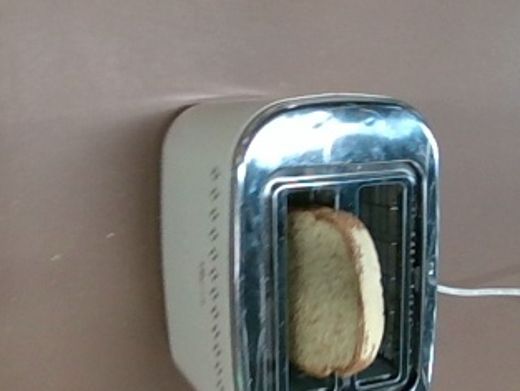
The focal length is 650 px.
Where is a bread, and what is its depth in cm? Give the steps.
Position in the image: (329, 292)
Opposite edges: (336, 210), (336, 376)
Size in pixels = 376 - 210 = 166 px
True size ≈ 10.5 cm
Depth = focal length × true size / size in pixels = 650 × 10.5 / 166 = 41.1 cm
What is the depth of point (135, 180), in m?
0.544
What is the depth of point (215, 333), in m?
0.434
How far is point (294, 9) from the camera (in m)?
0.572
